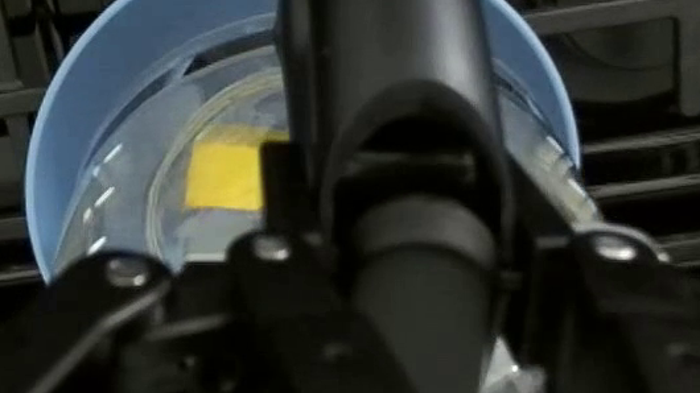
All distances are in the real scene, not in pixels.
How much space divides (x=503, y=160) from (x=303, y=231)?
0.116 ft

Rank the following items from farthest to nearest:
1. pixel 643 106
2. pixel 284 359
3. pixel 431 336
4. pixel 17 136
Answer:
1. pixel 643 106
2. pixel 17 136
3. pixel 431 336
4. pixel 284 359

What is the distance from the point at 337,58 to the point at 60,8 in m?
0.232

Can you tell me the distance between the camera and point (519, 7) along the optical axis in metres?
0.410

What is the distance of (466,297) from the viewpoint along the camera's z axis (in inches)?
5.55

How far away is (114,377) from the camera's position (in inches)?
4.40

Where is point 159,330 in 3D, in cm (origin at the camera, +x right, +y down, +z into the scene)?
(-2.3, 1.6, 11.6)

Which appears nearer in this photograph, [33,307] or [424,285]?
[33,307]

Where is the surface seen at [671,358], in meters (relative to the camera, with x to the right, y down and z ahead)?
(0.031, 0.016, 0.104)

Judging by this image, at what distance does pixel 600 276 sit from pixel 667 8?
25.8 centimetres

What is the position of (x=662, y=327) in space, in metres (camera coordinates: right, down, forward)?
(0.032, 0.013, 0.109)

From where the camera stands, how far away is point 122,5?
26.9 centimetres

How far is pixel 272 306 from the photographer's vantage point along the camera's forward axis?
11.1cm

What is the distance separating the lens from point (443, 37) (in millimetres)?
154

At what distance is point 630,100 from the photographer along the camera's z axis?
41.5 cm

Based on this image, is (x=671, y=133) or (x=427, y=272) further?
(x=671, y=133)

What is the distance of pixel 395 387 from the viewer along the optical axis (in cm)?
9.6

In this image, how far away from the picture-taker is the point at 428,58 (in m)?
0.151

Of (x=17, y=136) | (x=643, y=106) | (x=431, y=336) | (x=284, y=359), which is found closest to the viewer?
(x=284, y=359)

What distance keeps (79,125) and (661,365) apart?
214 millimetres

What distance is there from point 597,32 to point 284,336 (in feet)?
1.012
